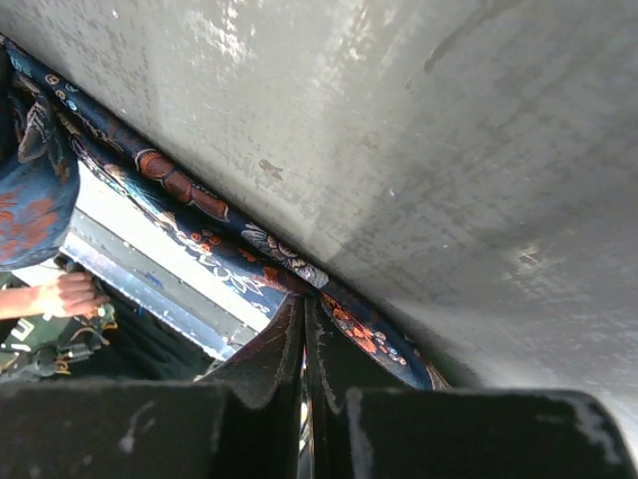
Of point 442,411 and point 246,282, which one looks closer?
point 442,411

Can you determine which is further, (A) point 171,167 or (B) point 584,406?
(A) point 171,167

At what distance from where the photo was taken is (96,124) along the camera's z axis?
0.115 meters

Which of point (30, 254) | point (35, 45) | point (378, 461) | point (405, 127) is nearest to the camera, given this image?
point (378, 461)

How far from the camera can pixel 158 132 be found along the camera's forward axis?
110 mm

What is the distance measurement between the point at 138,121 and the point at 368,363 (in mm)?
81

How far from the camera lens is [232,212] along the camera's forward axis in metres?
0.120

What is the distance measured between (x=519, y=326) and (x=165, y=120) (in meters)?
0.090

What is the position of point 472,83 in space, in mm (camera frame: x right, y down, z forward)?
(17, -17, 49)

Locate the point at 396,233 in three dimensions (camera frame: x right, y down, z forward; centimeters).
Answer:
(1.5, -0.1, 8.6)

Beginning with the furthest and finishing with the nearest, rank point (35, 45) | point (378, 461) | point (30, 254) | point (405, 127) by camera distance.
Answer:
point (30, 254), point (35, 45), point (405, 127), point (378, 461)

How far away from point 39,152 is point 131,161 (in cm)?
2.3

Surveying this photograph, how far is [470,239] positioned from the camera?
74 millimetres

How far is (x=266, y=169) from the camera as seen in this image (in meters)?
0.094

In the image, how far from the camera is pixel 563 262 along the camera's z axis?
0.216 ft

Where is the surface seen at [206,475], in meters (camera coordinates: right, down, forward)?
(-0.008, 0.016, 0.030)

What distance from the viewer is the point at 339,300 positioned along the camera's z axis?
0.407 ft

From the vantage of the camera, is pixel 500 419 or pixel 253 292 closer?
pixel 500 419

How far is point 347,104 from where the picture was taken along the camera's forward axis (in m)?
0.063

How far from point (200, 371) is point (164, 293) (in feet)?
2.425

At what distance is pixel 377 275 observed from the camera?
0.108m
